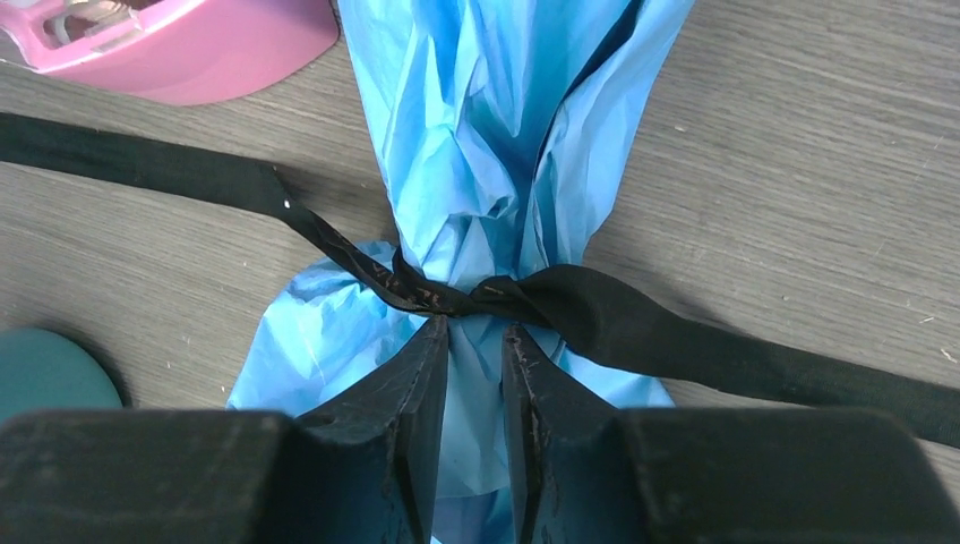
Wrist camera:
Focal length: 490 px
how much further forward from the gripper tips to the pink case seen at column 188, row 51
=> 0.084m
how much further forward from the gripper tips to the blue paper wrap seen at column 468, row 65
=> 0.041m
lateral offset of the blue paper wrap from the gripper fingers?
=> left: 0.001m
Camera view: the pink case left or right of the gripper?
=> left
